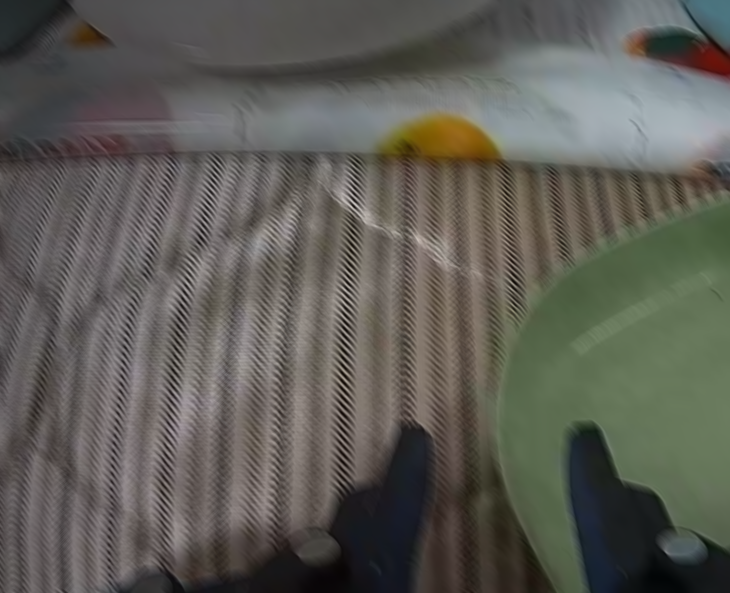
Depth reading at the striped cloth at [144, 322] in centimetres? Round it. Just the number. 15
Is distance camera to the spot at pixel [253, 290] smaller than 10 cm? No.
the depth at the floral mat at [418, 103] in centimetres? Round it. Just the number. 16
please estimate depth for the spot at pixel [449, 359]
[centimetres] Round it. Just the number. 15
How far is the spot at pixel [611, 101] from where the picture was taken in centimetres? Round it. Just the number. 16
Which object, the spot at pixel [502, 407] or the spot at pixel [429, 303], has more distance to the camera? spot at pixel [429, 303]
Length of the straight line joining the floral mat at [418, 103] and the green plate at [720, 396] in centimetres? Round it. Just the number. 12
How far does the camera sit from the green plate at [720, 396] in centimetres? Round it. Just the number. 14
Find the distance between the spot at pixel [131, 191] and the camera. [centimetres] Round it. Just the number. 17
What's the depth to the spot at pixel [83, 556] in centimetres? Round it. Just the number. 13
